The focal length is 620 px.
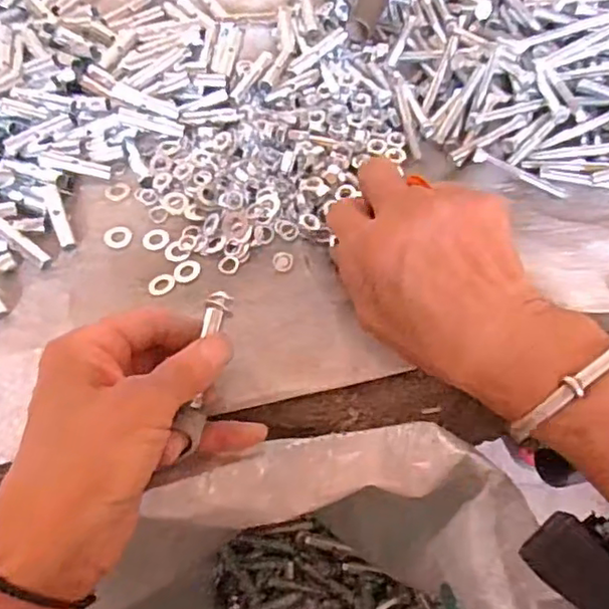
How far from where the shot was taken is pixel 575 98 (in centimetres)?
39.0

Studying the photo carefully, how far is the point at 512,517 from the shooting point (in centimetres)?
29.6

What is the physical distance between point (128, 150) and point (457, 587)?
1.047 feet

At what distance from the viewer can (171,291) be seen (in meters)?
0.348

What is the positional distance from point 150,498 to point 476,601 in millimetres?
155

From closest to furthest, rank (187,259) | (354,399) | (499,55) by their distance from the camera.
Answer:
1. (354,399)
2. (187,259)
3. (499,55)

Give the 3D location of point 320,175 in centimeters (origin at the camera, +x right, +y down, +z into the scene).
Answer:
(0.9, -7.8, 37.7)

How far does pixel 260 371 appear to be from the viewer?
31.7 centimetres

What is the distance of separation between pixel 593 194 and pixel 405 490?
209mm

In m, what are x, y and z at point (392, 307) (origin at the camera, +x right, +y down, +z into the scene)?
(0.041, 0.001, 0.287)

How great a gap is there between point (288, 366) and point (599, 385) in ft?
0.474

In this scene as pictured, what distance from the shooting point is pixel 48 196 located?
1.214 ft

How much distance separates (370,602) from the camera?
43.8 cm

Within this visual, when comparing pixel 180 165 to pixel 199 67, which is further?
pixel 199 67

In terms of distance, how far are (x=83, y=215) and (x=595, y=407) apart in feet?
0.985

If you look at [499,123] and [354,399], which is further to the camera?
[499,123]

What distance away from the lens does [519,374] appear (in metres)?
0.269

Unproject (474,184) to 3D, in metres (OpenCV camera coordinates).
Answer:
(0.104, -0.074, 0.381)

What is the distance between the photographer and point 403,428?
0.306 m

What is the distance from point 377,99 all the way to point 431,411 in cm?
20.8

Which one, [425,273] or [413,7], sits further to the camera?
[413,7]

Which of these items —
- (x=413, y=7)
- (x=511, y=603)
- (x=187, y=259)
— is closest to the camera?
(x=511, y=603)

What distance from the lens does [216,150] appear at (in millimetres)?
388
